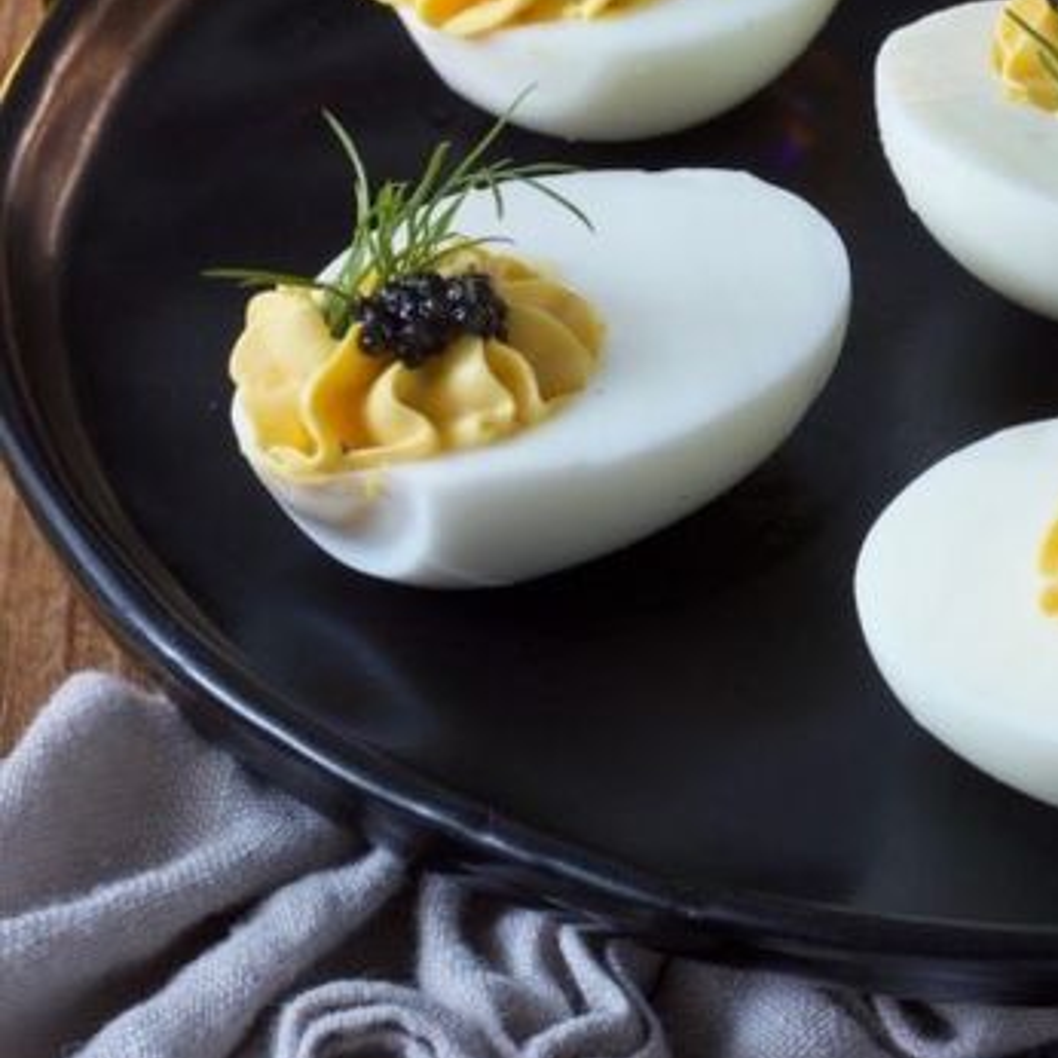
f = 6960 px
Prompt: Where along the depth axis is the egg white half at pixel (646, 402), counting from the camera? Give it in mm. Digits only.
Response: 658

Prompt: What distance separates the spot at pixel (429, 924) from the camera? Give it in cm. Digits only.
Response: 64.3

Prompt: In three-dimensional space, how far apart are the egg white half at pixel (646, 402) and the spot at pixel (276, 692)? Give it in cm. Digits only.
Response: 4.4

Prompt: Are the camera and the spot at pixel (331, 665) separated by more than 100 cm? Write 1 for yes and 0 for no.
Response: 0

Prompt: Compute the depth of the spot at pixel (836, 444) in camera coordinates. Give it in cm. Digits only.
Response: 67.7

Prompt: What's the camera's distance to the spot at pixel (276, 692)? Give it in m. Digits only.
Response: 0.644

